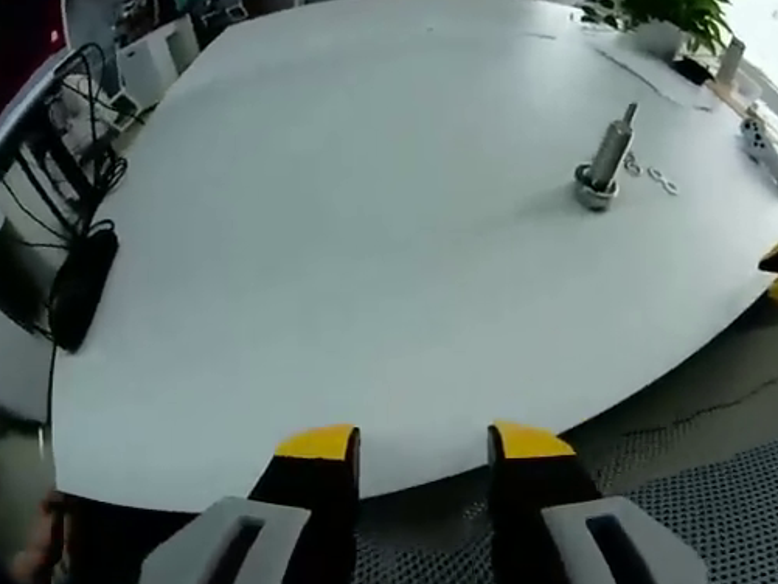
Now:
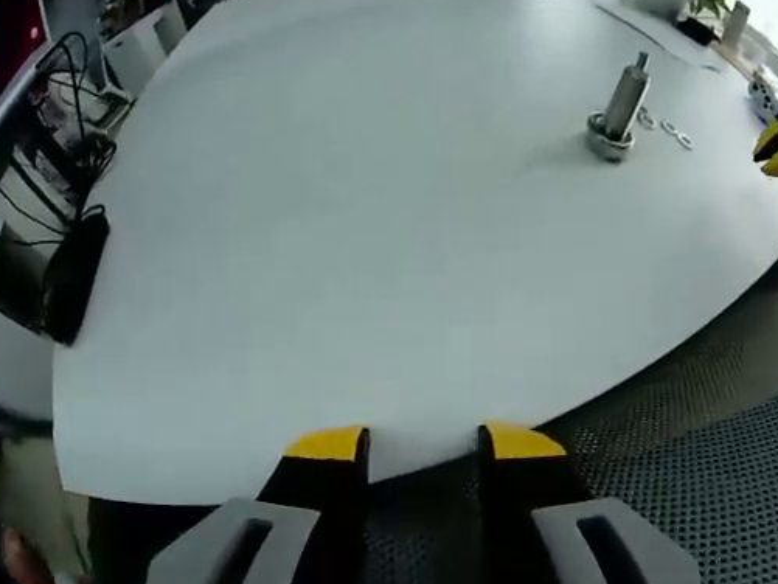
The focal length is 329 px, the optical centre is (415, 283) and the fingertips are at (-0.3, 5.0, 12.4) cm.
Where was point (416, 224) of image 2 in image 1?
[412, 264]
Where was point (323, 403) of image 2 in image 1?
[322, 416]
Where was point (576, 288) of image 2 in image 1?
[558, 329]
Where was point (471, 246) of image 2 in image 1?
[461, 288]
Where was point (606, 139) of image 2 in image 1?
[591, 190]
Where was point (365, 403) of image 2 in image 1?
[361, 413]
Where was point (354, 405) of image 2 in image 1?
[349, 414]
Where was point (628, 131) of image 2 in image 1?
[612, 181]
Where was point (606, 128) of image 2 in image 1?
[592, 179]
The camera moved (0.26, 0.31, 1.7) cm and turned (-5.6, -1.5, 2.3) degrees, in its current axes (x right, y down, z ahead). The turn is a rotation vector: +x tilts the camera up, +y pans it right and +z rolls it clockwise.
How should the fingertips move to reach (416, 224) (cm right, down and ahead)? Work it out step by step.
In image 1: (412, 264)
Lens distortion: too large to triangulate
Estimated depth ≈ 16.9 cm
Right of the camera = (x - centre x) × depth / focal length = (416 - 415) × 16.9 / 329 = 0.1 cm
Down from the camera = (y - centre y) × depth / focal length = (224 - 283) × 16.9 / 329 = -3.0 cm
Offset = (right, down, depth) - fingertips = (0.1, -3.0, 16.9) - (-0.3, 5.0, 12.4) = (0.4, -8.0, 4.5) cm
Between the fingers? no
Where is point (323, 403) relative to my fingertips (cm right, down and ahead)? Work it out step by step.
In image 1: (322, 416)
Lens distortion: too large to triangulate
Estimated depth ≈ 13.2 cm
Right of the camera ≈ -4.0 cm
Down from the camera ≈ 5.2 cm
Offset = (right, down, depth) - fingertips = (-4.0, 5.2, 13.2) - (-0.3, 5.0, 12.4) = (-3.7, 0.2, 0.8) cm
Between the fingers? maybe
